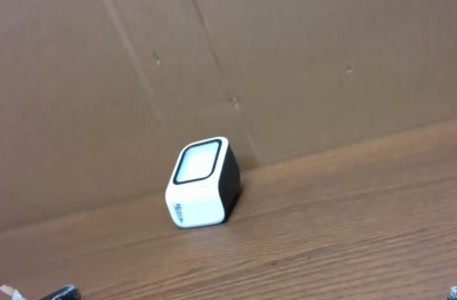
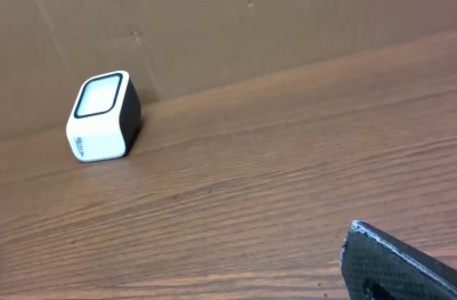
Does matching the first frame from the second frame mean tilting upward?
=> yes
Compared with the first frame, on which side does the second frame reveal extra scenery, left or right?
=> right
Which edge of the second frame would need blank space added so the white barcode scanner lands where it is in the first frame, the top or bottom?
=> top
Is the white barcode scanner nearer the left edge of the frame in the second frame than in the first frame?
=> yes
